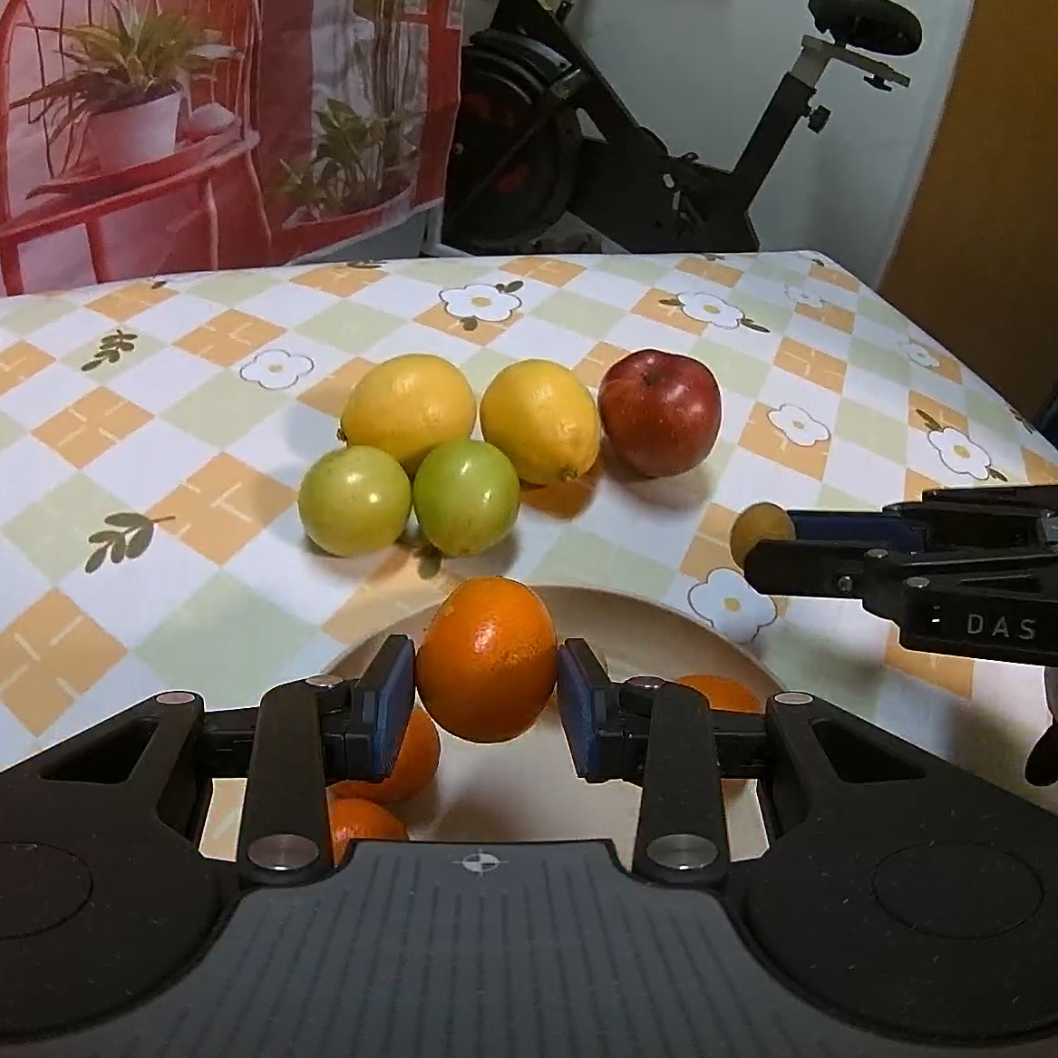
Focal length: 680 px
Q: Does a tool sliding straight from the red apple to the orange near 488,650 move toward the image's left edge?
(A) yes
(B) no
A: A
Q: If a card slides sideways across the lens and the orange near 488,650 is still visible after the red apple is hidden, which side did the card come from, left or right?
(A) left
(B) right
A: B
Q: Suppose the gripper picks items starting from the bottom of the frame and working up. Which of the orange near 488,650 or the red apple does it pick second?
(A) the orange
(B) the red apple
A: B
